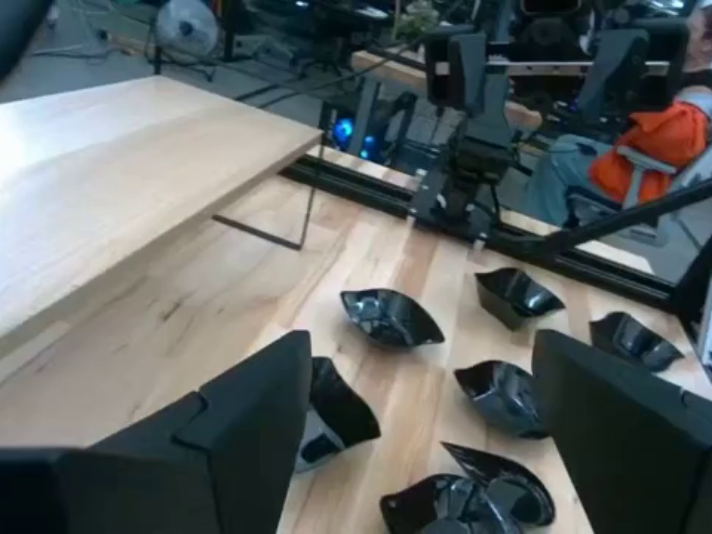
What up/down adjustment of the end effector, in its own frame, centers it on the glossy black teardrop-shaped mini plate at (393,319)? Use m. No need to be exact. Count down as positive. 0.16
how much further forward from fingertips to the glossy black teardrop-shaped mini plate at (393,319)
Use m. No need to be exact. 0.35
